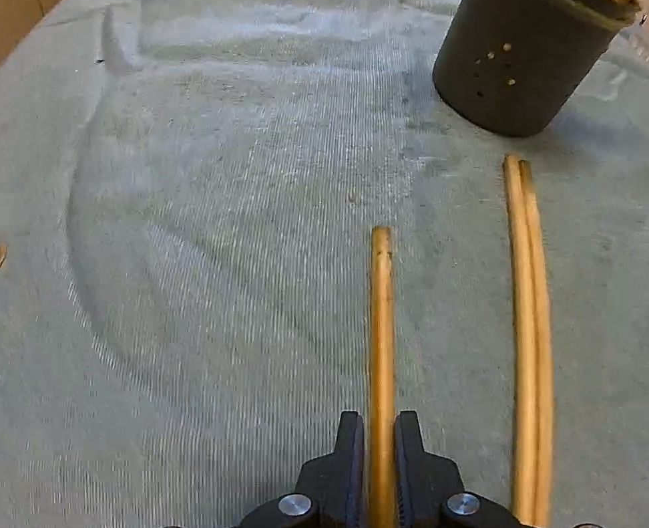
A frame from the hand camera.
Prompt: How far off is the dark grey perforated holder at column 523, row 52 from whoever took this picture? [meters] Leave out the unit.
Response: 0.151

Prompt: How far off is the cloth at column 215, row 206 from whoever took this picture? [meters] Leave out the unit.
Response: 0.161

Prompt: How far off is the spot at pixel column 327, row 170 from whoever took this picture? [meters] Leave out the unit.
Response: 0.173

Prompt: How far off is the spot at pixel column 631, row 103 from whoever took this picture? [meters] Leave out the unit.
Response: 0.245

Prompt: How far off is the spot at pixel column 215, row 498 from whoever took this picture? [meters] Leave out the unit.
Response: 0.110

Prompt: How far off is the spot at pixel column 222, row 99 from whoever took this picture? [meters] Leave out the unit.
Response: 0.191

